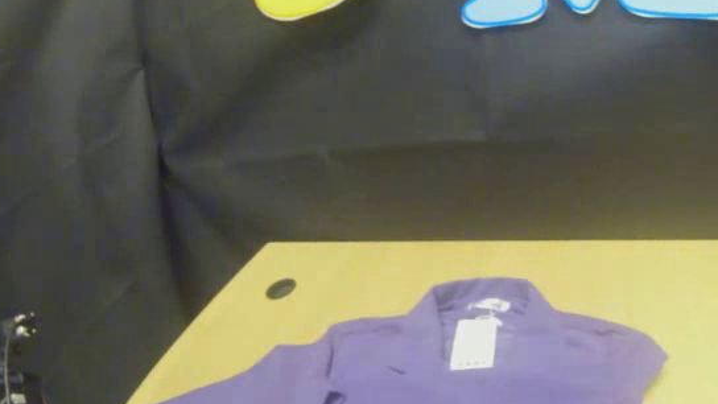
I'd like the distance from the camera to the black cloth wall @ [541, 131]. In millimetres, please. about 535 mm
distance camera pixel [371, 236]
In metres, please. about 0.802 m
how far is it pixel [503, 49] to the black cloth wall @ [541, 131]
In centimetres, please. about 14.0 cm
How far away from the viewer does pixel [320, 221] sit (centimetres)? about 85.5 cm
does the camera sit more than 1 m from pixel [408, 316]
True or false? false
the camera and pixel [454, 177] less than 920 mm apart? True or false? true
